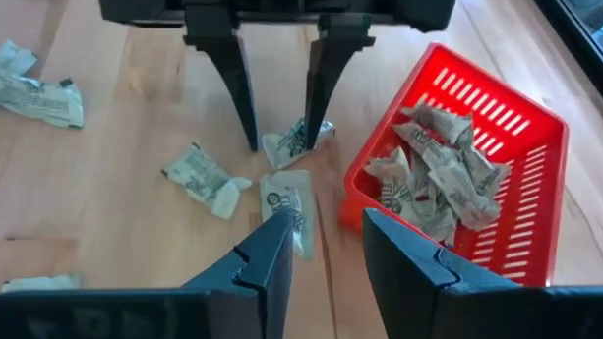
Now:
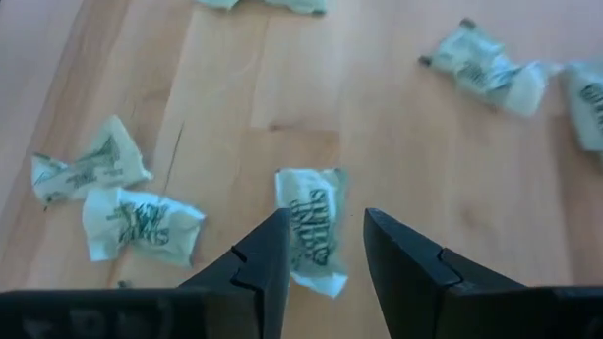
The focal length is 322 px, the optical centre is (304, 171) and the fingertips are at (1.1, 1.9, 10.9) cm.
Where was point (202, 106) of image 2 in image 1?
out of view
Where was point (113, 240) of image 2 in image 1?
out of view
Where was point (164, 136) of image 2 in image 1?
out of view
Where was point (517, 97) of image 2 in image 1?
[220, 204]
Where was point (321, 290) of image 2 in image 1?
out of view
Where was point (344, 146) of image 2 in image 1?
[82, 253]
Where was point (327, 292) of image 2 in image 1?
out of view
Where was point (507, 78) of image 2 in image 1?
[215, 190]
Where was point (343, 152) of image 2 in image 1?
[81, 258]
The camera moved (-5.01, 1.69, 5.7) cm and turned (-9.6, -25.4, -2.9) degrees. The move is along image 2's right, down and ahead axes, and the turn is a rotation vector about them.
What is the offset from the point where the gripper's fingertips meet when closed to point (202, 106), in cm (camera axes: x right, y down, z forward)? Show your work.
In image 1: out of view, so can't triangulate
Depth by eye ~ 16.0 cm
Right of the camera = (x - centre x) * depth / focal length = (202 - 304) * 16.0 / 322 = -5.1 cm
Down from the camera = (y - centre y) * depth / focal length = (106 - 171) * 16.0 / 322 = -3.2 cm
From the fingertips = (right, down, depth) - fingertips = (-5.1, -3.2, 16.0) - (1.1, 1.9, 10.9) = (-6.2, -5.1, 5.1) cm
Between the fingers? no
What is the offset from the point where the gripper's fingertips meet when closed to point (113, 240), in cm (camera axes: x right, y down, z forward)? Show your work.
In image 1: out of view, so can't triangulate
Depth by eye ~ 13.5 cm
Right of the camera = (x - centre x) * depth / focal length = (113 - 304) * 13.5 / 322 = -8.0 cm
Down from the camera = (y - centre y) * depth / focal length = (240 - 171) * 13.5 / 322 = 2.9 cm
From the fingertips = (right, down, depth) - fingertips = (-8.0, 2.9, 13.5) - (1.1, 1.9, 10.9) = (-9.1, 1.0, 2.6) cm
Between the fingers? no
